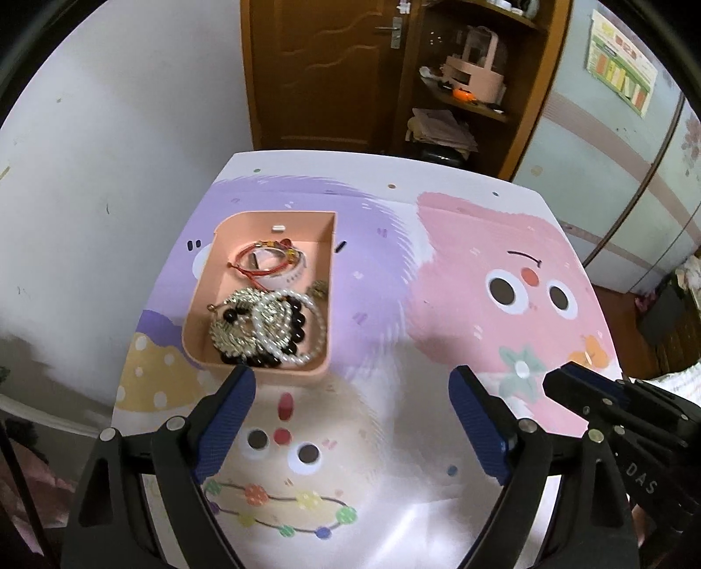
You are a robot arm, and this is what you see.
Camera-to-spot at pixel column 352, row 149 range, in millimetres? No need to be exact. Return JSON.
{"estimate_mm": 1476}
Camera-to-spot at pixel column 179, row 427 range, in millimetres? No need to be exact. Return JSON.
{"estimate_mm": 65}
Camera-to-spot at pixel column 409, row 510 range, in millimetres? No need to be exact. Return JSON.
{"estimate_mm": 172}
